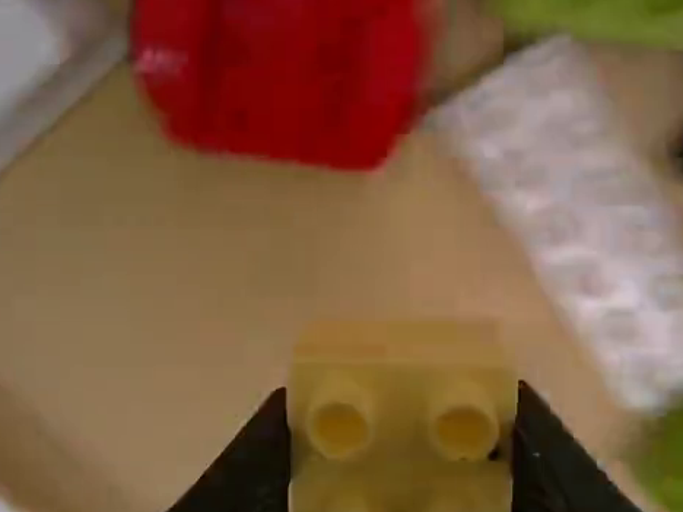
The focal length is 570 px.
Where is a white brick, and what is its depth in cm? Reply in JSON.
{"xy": [591, 219], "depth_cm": 14.9}
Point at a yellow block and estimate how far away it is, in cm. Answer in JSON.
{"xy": [399, 445], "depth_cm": 7.7}
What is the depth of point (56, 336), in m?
0.154
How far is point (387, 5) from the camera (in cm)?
12.0
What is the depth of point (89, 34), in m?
0.140
